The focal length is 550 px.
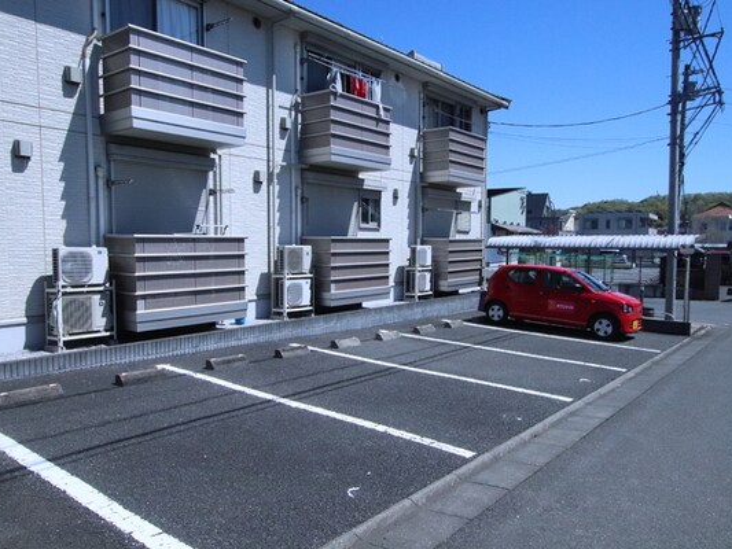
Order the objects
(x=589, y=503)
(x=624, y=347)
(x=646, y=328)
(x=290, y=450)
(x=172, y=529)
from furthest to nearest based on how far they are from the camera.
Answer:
1. (x=646, y=328)
2. (x=624, y=347)
3. (x=290, y=450)
4. (x=589, y=503)
5. (x=172, y=529)

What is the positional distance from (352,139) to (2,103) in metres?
6.57

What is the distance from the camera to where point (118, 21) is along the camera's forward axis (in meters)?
8.70

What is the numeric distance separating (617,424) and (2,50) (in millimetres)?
8999

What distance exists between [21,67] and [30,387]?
4387 mm

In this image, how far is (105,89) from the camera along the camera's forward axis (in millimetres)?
8352

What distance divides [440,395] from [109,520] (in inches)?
169

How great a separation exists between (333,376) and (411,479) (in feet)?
11.1

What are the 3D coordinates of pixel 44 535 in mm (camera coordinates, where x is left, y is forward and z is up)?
(1927, 3314, -1569)

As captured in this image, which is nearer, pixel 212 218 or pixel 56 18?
pixel 56 18

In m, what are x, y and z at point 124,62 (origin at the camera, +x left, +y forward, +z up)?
(3.47, 7.93, 3.05)

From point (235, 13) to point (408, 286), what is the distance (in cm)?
784

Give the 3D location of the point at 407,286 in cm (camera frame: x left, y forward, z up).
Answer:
(-113, 1502, -32)

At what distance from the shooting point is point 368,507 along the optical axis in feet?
12.7

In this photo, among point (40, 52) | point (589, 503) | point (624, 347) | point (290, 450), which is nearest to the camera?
point (589, 503)

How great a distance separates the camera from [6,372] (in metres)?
6.61

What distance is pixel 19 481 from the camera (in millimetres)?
4069

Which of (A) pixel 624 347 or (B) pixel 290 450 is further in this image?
(A) pixel 624 347

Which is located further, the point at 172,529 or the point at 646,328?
the point at 646,328

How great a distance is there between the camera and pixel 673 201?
14.6 m

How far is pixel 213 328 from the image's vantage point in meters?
9.82

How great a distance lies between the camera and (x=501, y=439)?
5.40 metres

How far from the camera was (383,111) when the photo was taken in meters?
13.1
